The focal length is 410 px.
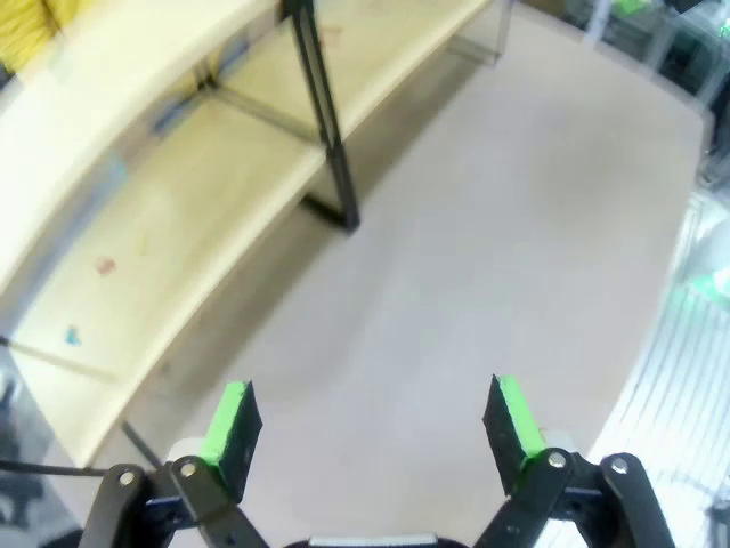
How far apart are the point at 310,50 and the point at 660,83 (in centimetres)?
73.8

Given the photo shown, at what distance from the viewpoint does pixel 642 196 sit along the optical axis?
52.1 cm

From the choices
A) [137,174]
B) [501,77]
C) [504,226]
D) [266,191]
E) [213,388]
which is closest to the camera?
[266,191]

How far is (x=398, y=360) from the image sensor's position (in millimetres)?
477

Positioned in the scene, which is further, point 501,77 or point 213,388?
point 501,77

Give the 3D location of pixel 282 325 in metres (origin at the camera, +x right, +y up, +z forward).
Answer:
(-0.103, -0.056, 0.505)

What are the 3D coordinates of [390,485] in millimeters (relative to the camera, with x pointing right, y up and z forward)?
(28, -229, 425)

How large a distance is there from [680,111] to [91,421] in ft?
3.291

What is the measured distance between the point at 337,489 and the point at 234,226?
1.001 ft

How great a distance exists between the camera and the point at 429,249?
1.716 ft

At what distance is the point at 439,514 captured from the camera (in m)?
0.407

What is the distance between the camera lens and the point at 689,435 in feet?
1.674

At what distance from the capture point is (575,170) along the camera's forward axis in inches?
21.49

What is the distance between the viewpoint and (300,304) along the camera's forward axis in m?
0.513

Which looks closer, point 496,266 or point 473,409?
point 473,409

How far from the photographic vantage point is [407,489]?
1.384 ft

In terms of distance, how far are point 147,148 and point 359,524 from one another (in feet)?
1.636

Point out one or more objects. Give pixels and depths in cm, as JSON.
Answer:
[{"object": "shelves", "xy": [171, 230], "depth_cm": 38.3}]
